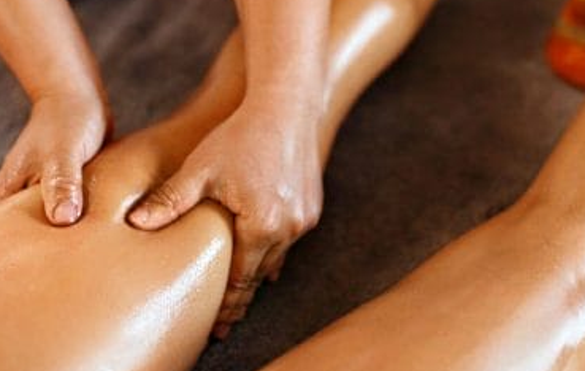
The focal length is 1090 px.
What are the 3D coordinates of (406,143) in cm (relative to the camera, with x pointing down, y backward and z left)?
(-4, -108, -11)

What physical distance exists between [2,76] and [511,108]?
1.73ft

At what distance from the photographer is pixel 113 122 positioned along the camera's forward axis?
102 centimetres

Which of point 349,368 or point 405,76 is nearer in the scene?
point 349,368

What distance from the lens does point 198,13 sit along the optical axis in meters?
1.24

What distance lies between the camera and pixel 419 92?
1144mm

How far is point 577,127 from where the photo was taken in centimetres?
96

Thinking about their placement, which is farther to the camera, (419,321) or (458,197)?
(458,197)

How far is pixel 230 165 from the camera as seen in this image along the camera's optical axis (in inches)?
34.5

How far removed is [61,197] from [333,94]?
301mm

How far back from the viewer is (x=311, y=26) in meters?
0.97

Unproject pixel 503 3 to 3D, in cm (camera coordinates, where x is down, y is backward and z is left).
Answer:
(-21, -126, -25)

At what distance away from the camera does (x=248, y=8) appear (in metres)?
0.99

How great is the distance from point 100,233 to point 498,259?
0.30 m

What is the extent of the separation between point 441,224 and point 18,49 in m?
0.41

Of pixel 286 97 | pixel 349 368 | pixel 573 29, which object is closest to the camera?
pixel 349 368

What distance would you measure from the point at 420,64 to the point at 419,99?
6cm

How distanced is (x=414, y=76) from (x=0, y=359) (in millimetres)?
588

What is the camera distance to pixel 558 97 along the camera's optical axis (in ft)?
3.71

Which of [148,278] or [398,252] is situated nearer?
[148,278]

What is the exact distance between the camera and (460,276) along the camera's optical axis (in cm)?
82

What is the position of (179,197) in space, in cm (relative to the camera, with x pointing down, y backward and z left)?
(1, -85, 9)

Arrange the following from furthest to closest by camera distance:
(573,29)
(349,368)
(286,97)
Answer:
(573,29) > (286,97) > (349,368)
